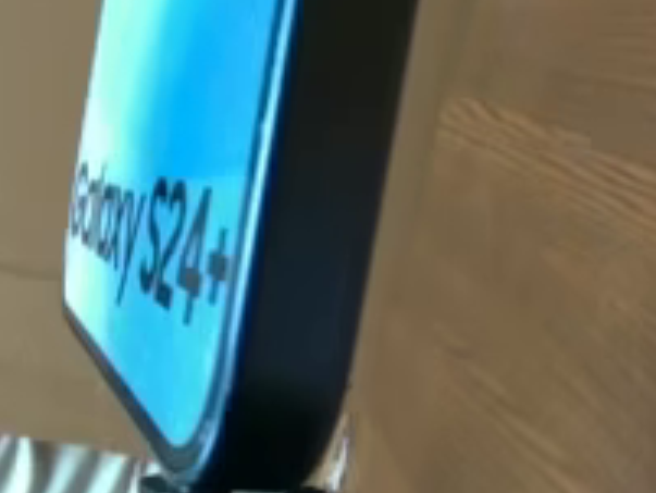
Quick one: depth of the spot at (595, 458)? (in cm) It's about 57.0cm away.
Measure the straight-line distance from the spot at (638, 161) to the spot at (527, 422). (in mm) Just about 170mm.
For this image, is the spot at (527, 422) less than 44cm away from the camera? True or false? False
